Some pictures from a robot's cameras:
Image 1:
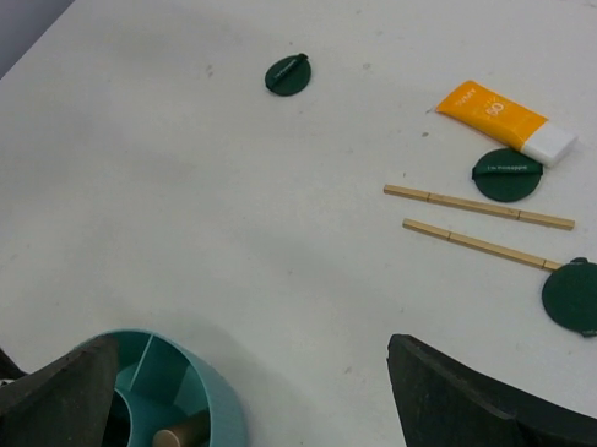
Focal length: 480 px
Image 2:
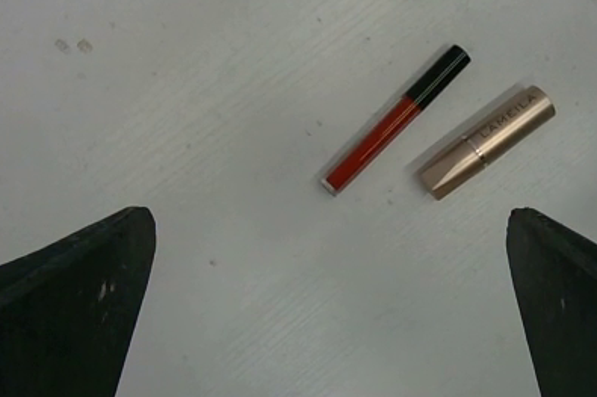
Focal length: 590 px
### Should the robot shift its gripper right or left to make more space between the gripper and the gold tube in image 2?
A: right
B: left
B

